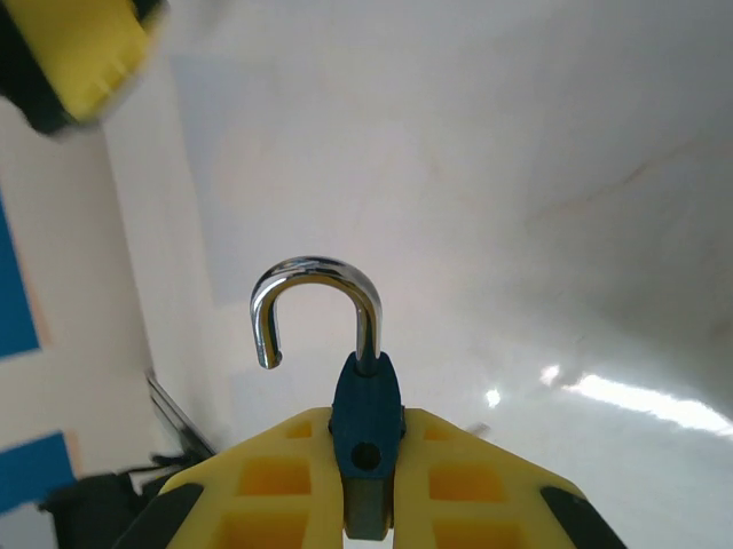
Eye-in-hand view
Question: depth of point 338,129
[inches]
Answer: 6.8 inches

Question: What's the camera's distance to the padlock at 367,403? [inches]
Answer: 3.0 inches

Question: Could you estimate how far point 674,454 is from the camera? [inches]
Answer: 3.8 inches

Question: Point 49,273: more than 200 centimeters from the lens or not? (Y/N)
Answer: N

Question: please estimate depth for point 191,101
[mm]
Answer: 296 millimeters

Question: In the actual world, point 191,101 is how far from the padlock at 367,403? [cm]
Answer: 28.3 centimeters

